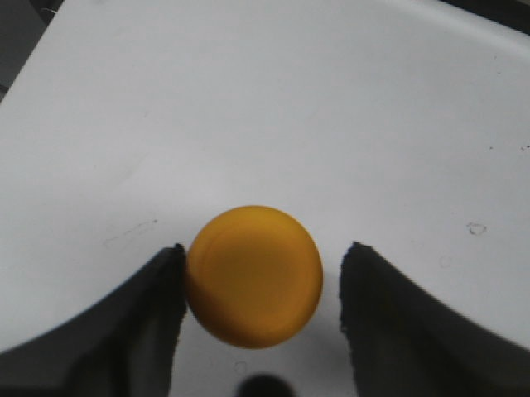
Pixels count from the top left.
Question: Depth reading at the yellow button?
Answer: ~11.0 centimetres

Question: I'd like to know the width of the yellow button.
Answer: ~3.7 centimetres

